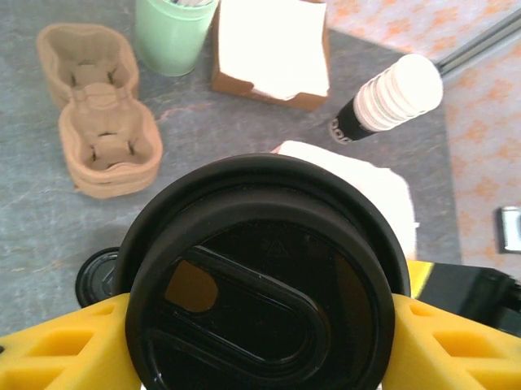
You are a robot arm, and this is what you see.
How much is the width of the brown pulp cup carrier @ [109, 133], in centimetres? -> 8.7 cm
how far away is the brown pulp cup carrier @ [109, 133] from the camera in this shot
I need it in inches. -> 16.1 in
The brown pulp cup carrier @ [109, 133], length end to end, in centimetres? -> 22.1 cm
